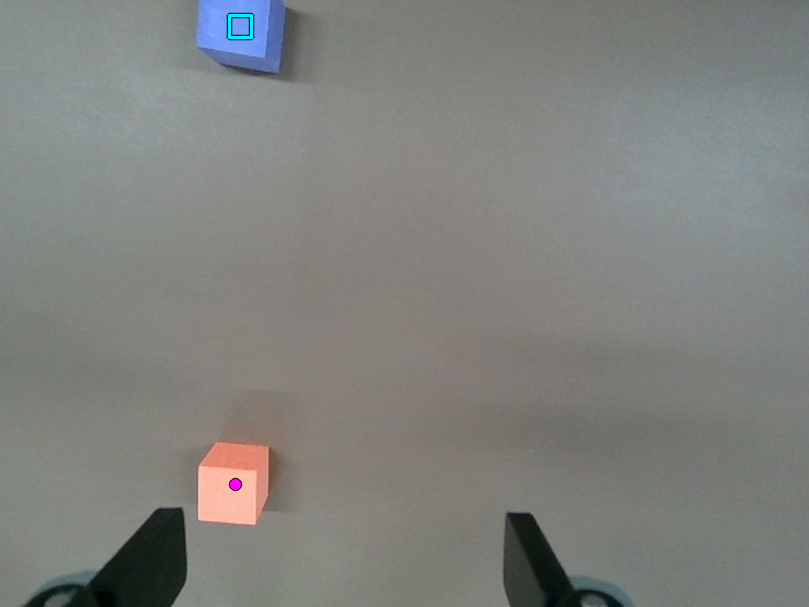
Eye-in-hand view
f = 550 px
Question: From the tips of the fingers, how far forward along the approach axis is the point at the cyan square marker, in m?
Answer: 0.330m

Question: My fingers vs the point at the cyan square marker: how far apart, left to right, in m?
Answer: left: 0.109m

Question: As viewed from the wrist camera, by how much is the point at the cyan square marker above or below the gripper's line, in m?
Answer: up: 0.277m

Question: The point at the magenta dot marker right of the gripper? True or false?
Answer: false

